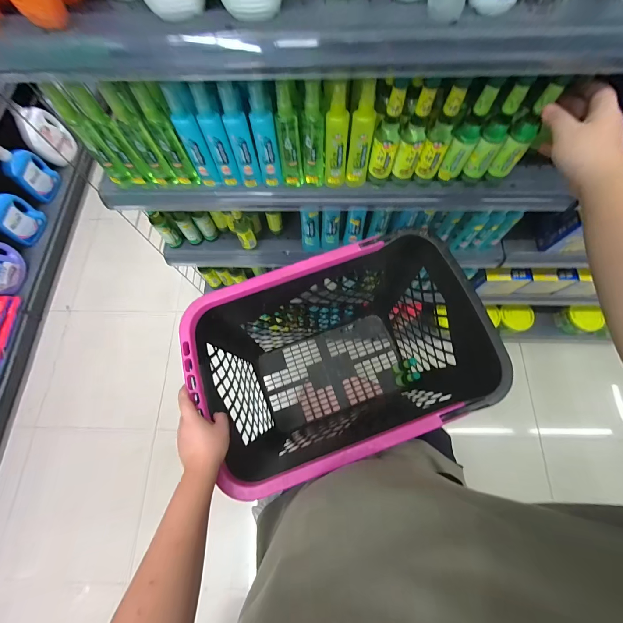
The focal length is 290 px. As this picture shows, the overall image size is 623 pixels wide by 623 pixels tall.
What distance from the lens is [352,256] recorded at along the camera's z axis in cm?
60.3

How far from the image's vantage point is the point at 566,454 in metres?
1.247

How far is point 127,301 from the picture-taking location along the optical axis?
1.918 m

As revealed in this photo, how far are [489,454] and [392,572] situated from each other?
4.966ft

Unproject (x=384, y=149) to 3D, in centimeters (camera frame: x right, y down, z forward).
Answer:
(11.4, -25.5, 45.4)

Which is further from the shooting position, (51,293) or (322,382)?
(51,293)

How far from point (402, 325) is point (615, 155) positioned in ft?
1.929

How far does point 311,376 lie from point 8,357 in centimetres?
150.4

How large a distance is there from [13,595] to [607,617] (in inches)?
80.08

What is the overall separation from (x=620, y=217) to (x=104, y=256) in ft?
7.115

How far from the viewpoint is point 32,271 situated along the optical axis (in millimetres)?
1560

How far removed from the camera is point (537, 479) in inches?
51.09

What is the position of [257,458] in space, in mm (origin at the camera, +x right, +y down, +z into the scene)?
(-123, 337, 663)

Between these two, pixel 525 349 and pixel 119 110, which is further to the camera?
pixel 525 349

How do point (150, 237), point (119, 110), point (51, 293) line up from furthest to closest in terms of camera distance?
point (51, 293) → point (150, 237) → point (119, 110)

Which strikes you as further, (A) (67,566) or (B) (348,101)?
(A) (67,566)

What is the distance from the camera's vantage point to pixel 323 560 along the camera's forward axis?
27.0 centimetres

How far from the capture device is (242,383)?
767 mm

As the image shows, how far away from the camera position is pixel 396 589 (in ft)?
0.717

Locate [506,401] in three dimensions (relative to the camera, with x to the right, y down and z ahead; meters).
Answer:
(0.952, 0.439, 1.412)

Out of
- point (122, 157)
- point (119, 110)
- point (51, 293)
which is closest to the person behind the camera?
point (119, 110)

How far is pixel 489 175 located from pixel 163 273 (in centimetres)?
208.4

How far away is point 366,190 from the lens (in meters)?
0.551
